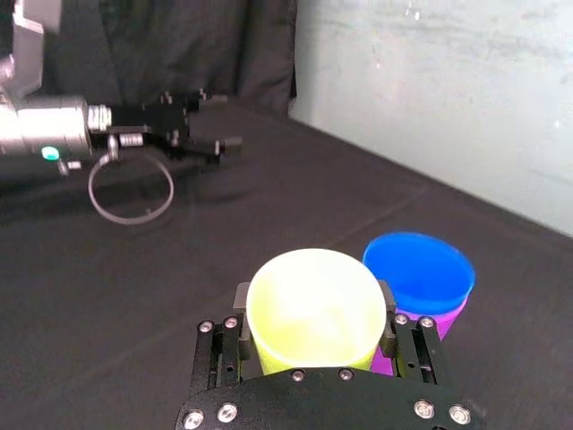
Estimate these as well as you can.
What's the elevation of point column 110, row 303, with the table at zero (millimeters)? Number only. 0
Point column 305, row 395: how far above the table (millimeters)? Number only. 135
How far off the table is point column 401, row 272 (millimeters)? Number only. 68
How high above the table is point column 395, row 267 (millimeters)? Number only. 72
